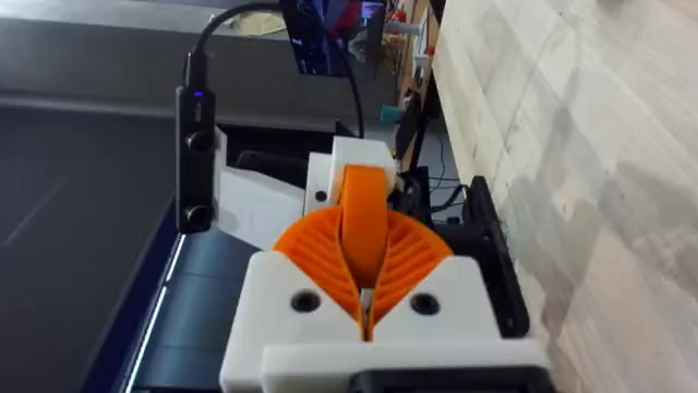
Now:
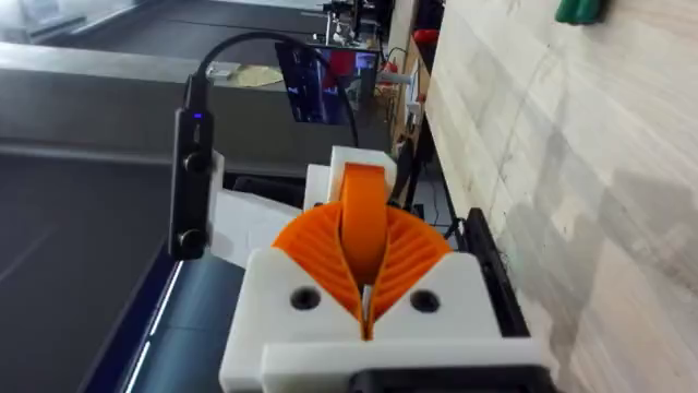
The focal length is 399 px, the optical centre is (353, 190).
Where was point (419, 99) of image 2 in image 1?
[427, 52]
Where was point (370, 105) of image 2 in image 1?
[377, 55]
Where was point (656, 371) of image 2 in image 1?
[638, 353]
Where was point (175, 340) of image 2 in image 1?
[190, 285]
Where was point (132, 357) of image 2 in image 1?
[151, 300]
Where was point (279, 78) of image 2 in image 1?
[282, 26]
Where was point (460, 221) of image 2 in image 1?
[464, 187]
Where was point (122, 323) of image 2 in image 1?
[139, 272]
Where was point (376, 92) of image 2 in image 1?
[384, 41]
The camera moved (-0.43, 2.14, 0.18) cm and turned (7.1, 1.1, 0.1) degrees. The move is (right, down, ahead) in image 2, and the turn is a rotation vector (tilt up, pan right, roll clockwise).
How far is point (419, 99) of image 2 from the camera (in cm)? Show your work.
In image 1: (427, 52)
Lens distortion: small
With the camera's turn undone = (427, 52) rotated by (-7.1, -1.1, -0.1) degrees = (417, 106)
Disparity in y = 106 - 99 = 7 px, too small to triangulate
Estimated depth: about 141.9 cm
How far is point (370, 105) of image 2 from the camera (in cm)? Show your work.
In image 1: (377, 55)
Lens distortion: small
With the camera's turn undone = (377, 55) rotated by (-7.1, -1.1, -0.1) degrees = (368, 108)
Disparity in y = 108 - 105 = 3 px, too small to triangulate
Estimated depth: about 162.9 cm
